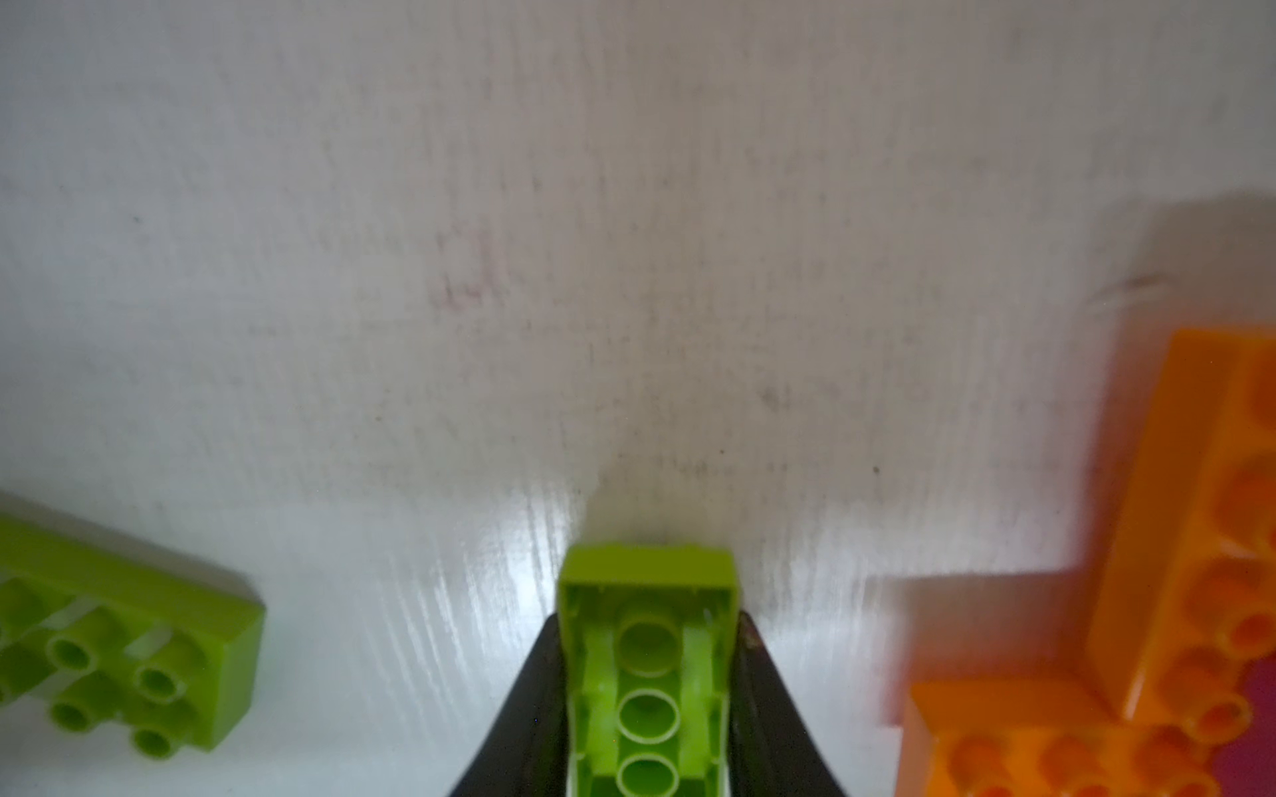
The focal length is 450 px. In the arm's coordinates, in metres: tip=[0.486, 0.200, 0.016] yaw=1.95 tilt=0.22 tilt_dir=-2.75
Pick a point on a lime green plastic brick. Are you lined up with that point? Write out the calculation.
Lime green plastic brick: pixel (646, 691)
Where the gripper would land: (652, 644)
Gap right in the picture ~ 0.000 m
Gap up in the picture ~ 0.002 m
Picture right, in the arm's axes = (cos(yaw), sin(yaw)) = (cos(1.95), sin(1.95)) = (-0.370, 0.929)
Picture up, in the arm's axes = (-sin(yaw), cos(yaw)) = (-0.929, -0.370)
Move = gap right * picture right + gap up * picture up = 0.000 * (-0.370, 0.929) + 0.002 * (-0.929, -0.370) = (-0.002, -0.001) m
New position = tip + move = (0.486, 0.200) + (-0.002, -0.001) = (0.484, 0.199) m
Distance to move = sqrt((-0.002)**2 + (-0.001)**2) = 0.002 m
Lined up (within 0.02 m)? 0.002 < 0.02, so yes
